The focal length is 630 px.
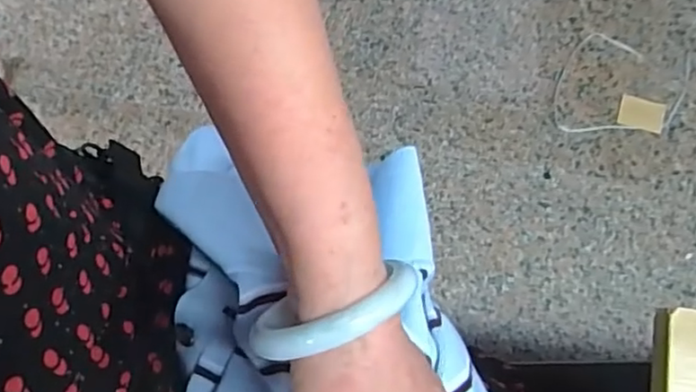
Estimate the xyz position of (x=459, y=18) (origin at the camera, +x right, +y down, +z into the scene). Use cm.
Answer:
(20.0, -32.0, 113.9)

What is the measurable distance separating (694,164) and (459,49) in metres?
0.434

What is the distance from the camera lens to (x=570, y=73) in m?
1.105

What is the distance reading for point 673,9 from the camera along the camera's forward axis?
44.04 inches

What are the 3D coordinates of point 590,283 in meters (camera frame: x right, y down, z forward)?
(0.386, 0.139, 1.012)

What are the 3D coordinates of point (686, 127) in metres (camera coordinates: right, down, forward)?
(0.568, -0.114, 1.070)

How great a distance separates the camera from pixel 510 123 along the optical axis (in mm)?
1084

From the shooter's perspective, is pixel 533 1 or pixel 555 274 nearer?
pixel 555 274

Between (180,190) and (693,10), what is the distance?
42.86 inches

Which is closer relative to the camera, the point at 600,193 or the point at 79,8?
the point at 600,193

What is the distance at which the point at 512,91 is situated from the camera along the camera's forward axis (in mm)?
1102

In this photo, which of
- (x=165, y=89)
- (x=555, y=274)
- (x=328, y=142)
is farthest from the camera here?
(x=165, y=89)

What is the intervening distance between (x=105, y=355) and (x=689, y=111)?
1063mm

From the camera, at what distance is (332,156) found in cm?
22.5

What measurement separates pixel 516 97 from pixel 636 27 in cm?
24.8

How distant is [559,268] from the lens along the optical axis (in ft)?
3.348

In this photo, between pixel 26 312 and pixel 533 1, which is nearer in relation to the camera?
pixel 26 312

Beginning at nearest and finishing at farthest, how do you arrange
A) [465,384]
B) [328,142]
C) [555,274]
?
[328,142], [465,384], [555,274]

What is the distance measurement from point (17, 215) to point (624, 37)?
1.113 meters

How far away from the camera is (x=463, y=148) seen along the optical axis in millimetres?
1079

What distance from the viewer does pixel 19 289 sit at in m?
0.227

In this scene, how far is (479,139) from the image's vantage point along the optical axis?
108.0 centimetres

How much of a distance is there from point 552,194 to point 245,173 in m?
0.887
